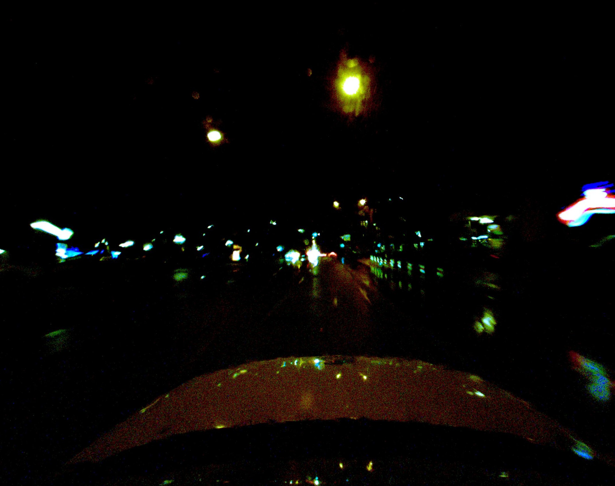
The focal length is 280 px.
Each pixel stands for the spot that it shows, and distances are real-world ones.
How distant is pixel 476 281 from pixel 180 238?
30750mm

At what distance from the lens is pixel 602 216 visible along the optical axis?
26.8ft

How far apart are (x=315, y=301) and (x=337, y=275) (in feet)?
23.6

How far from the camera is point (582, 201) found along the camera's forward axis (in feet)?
29.1

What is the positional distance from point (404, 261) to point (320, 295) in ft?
26.0

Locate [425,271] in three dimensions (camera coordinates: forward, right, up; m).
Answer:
(12.29, 5.44, -1.30)

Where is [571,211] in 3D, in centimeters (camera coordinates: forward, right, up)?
(934, 960, 114)

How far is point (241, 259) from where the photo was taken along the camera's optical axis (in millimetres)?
48507

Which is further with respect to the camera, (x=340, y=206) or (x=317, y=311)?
(x=340, y=206)

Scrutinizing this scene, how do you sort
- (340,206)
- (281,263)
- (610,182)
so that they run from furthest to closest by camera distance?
(281,263) → (340,206) → (610,182)

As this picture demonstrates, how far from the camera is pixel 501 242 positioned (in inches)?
565

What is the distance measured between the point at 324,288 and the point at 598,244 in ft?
26.6

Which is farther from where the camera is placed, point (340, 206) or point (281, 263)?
point (281, 263)

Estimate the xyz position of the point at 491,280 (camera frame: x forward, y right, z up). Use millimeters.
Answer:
(8401, 5904, -1182)

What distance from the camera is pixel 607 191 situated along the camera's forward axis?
785 cm

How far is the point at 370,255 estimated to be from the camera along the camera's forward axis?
30.4m

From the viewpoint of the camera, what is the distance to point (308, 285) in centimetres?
1120

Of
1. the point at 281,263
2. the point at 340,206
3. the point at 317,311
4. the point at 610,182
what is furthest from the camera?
the point at 281,263

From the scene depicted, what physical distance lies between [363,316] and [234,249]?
44.6 m

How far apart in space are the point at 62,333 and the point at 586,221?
15.1 m

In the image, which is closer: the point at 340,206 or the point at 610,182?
the point at 610,182

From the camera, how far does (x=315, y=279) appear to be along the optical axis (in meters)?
13.1

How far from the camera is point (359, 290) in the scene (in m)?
9.22
